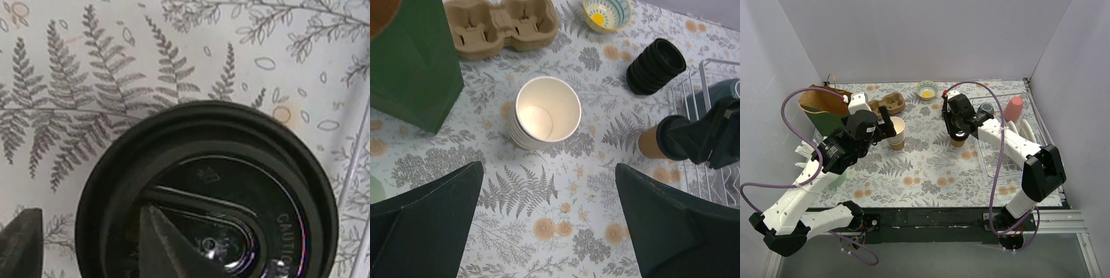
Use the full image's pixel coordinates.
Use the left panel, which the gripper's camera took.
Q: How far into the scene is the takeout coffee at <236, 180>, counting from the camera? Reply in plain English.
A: The estimated depth of the takeout coffee at <236, 180> from the camera is 0.178 m.
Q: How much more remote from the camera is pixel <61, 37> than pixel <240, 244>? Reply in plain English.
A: Depth-wise, pixel <61, 37> exceeds pixel <240, 244> by 0.086 m.
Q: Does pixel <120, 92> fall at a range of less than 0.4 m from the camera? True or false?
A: True
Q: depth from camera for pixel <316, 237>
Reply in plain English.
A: The camera sees pixel <316, 237> at a depth of 0.183 m.
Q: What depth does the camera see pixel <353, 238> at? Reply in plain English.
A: The distance from the camera to pixel <353, 238> is 0.302 m.
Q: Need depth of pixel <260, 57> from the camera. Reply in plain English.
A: The photo places pixel <260, 57> at a depth of 0.285 m.
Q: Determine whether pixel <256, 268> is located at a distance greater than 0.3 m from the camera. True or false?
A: False
